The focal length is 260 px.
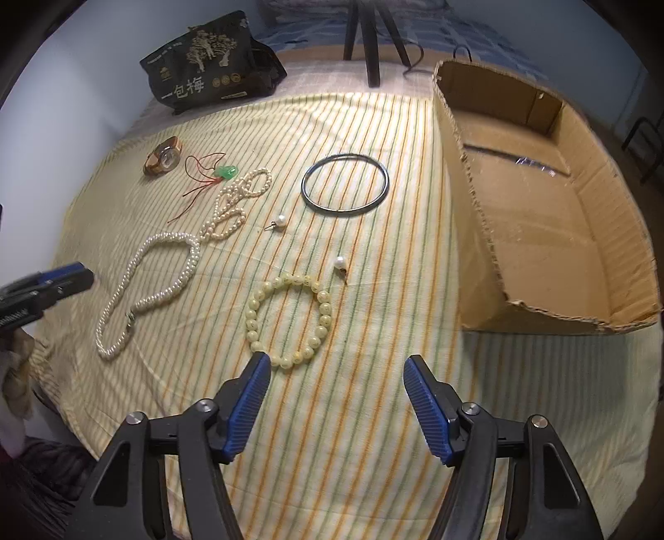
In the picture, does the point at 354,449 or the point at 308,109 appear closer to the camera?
the point at 354,449

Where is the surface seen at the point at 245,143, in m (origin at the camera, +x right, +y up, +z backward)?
(-0.097, 0.158, -0.235)

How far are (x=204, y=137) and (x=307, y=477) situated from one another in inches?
14.60

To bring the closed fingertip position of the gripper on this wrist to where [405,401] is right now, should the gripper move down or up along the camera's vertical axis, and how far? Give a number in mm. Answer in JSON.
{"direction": "down", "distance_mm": 30}

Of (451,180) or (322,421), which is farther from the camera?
(451,180)

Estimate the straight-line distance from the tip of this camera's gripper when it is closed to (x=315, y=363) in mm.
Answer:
28

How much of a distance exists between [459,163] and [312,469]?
201 mm

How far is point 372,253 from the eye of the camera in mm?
169

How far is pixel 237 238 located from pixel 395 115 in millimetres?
202

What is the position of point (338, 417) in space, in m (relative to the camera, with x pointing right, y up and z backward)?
(0.003, -0.077, -0.139)

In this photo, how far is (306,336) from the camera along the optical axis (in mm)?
159

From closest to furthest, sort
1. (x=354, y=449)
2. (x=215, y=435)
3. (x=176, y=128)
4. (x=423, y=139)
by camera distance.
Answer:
(x=215, y=435)
(x=354, y=449)
(x=423, y=139)
(x=176, y=128)

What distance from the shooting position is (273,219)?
192 mm

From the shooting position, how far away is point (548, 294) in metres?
0.133

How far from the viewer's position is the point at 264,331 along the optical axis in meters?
0.163

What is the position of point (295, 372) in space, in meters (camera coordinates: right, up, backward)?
(-0.024, -0.052, -0.152)

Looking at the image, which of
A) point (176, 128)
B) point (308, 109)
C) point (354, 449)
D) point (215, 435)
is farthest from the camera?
point (176, 128)

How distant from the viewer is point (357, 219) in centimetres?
18.0

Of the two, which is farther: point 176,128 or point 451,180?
point 176,128

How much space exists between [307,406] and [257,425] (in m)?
0.037

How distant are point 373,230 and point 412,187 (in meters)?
0.052

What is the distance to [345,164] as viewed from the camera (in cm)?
20.1

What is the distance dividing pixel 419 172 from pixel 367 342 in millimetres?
143

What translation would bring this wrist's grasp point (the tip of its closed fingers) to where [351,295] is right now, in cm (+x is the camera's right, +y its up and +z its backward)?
(1.0, 3.2, -3.3)

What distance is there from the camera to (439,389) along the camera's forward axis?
0.083m

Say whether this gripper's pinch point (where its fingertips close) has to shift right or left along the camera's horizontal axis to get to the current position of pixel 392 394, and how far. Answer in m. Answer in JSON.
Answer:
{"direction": "right", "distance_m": 0.033}

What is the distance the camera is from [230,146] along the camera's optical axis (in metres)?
0.240
